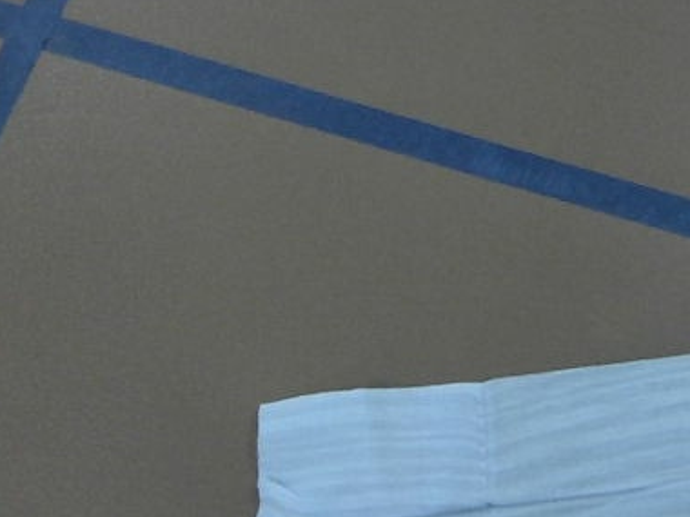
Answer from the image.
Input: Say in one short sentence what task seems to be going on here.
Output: A garment laid on a flat surface seems to be about to be handled, perhaps for folding.
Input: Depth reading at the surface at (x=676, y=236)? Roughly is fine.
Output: 20 cm, roughly.
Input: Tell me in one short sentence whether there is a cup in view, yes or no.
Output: No, there is no cup in view.
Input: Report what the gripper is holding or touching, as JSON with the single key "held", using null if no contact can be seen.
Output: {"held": null}
